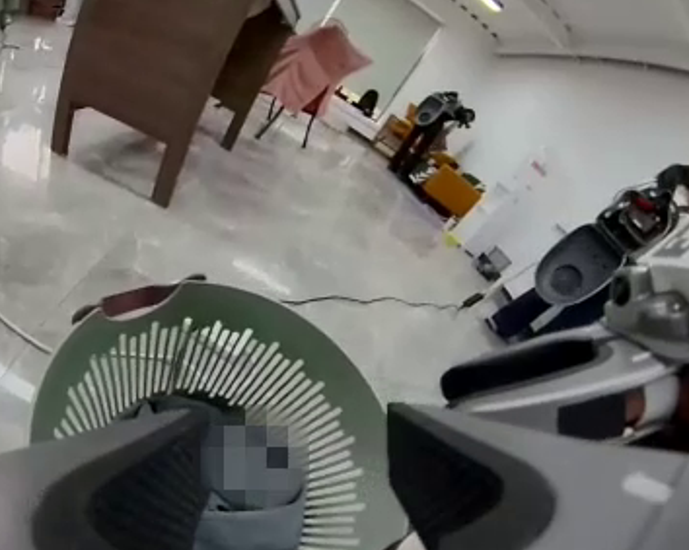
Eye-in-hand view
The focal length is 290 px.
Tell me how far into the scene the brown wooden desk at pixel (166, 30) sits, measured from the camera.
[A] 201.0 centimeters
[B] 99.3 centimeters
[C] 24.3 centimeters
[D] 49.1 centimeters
[D] 49.1 centimeters
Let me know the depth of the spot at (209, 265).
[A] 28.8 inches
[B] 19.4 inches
[A] 28.8 inches
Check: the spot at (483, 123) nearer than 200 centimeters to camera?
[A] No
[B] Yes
[A] No
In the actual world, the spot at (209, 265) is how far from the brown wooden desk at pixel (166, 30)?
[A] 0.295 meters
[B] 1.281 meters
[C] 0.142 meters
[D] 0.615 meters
[D] 0.615 meters
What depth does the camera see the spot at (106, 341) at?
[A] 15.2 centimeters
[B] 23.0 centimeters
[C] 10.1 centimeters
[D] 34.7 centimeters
[B] 23.0 centimeters
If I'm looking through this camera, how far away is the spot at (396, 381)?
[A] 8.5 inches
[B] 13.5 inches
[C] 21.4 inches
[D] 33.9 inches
[D] 33.9 inches
